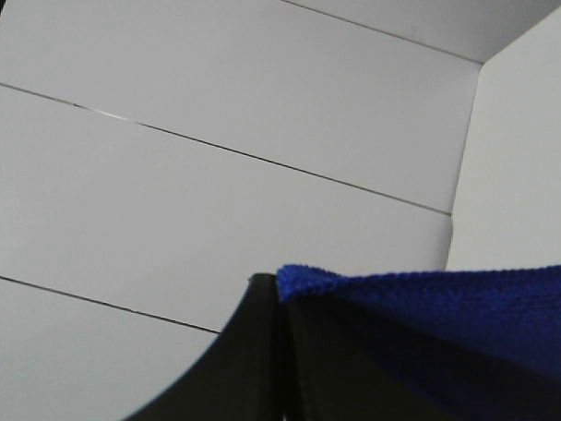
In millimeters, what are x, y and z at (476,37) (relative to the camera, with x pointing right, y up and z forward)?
(508, 449, 1173)

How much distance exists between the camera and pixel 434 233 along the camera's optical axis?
1112 millimetres

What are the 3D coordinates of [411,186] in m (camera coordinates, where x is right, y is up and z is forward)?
(0.318, 0.058, 1.115)

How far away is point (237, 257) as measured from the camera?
103.8cm

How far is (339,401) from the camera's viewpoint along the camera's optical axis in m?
0.07

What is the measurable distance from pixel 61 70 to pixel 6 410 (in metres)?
0.73

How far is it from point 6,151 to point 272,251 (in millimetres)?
625

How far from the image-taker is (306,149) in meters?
1.09

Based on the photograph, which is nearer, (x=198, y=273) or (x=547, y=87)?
(x=547, y=87)

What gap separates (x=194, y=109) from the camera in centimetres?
106.7

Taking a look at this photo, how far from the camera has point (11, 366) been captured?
946mm

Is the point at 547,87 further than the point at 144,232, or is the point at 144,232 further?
the point at 144,232

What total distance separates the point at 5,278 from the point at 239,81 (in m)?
0.67

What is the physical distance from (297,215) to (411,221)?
0.915ft

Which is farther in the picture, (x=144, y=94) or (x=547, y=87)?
(x=144, y=94)

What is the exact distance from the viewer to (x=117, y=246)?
1005mm

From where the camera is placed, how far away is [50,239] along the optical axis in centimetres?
98.7
